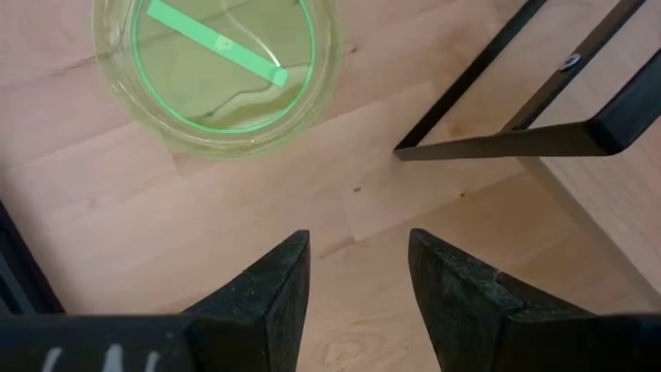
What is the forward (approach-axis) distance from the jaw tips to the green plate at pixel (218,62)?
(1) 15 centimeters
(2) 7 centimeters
(1) 15 centimeters
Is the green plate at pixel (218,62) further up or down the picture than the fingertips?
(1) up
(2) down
(1) up
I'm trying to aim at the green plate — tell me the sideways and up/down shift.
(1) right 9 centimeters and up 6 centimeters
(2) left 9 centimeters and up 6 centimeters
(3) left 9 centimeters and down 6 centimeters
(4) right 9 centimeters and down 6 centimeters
(2) left 9 centimeters and up 6 centimeters
